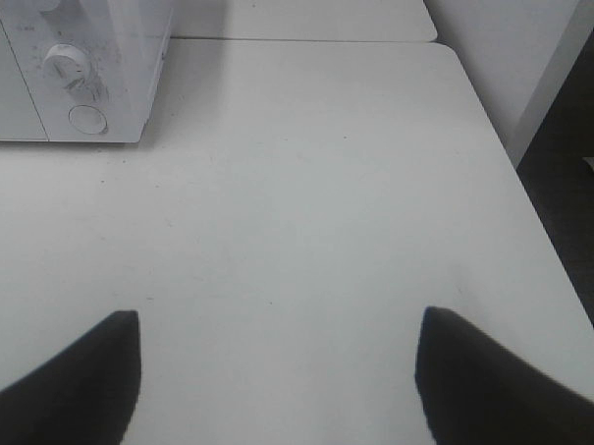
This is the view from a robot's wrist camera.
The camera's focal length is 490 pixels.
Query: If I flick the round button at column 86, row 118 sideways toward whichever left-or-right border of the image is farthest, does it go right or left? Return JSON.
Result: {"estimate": "right"}
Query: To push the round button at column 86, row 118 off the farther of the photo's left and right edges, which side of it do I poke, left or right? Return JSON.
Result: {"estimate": "left"}
